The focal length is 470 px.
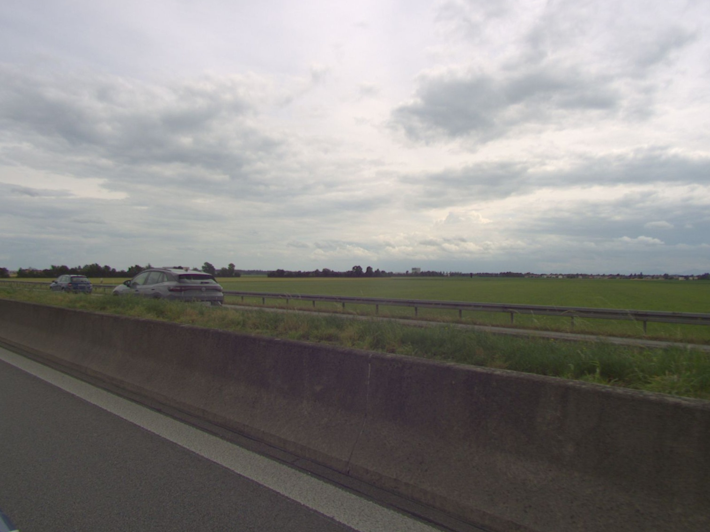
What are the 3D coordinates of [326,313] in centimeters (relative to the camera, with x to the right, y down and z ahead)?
(-38, 61, 620)

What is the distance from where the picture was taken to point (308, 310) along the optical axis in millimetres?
5843

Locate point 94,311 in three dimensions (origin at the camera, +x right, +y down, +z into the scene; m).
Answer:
(-4.23, 0.71, 7.49)

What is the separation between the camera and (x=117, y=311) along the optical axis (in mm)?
7439

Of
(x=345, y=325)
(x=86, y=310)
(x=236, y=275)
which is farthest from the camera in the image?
(x=345, y=325)

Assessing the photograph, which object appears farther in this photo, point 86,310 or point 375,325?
point 375,325

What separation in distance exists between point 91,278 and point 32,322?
2251 centimetres

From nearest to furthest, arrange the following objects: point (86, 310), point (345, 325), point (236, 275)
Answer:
point (86, 310) → point (236, 275) → point (345, 325)

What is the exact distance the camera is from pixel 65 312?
7704mm

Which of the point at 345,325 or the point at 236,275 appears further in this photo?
the point at 345,325

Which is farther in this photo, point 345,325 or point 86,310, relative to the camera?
point 345,325

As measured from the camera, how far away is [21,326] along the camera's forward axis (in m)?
9.14

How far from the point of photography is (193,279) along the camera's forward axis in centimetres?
1230

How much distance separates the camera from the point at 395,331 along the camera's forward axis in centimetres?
1359

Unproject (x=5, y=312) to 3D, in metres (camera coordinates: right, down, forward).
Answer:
(-7.75, 1.00, 10.16)

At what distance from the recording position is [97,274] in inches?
1113

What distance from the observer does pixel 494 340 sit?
38.6 ft

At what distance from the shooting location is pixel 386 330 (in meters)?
13.9

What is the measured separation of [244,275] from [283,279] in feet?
3.48

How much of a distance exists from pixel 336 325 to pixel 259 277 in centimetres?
471

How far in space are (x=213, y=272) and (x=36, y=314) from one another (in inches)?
161

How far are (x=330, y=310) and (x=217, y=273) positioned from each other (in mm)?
6752

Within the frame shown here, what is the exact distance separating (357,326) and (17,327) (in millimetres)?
9081
